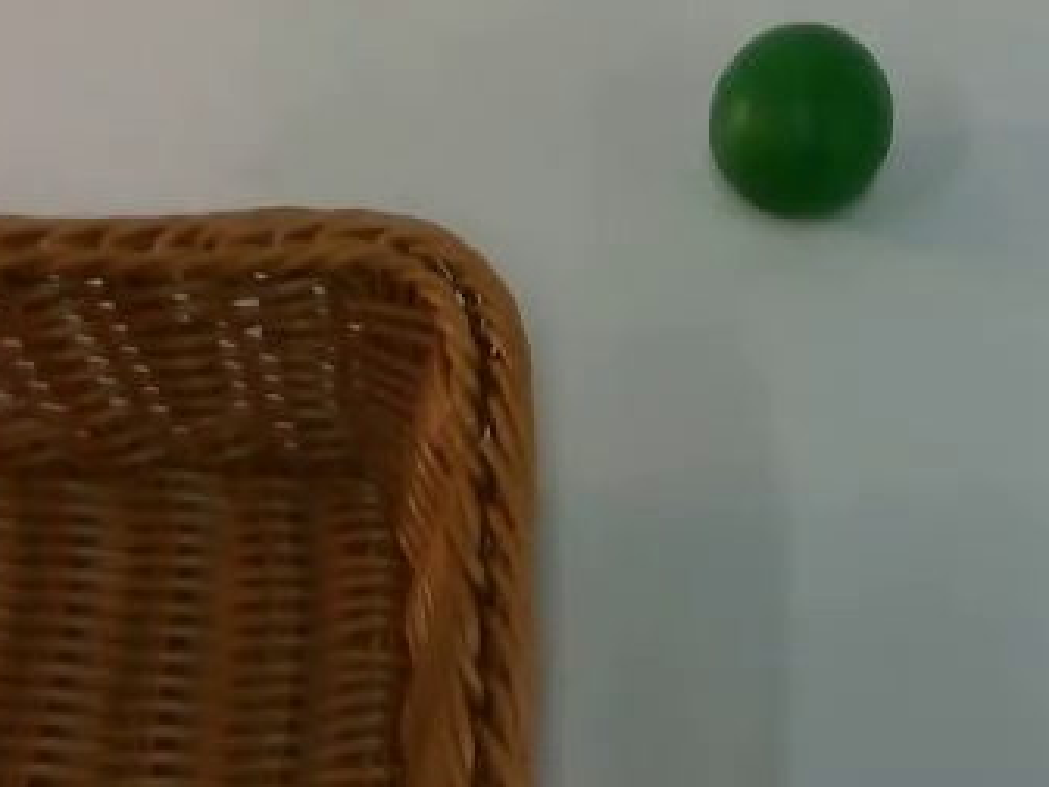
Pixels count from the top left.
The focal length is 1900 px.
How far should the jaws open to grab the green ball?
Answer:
It's about 0.042 m across.
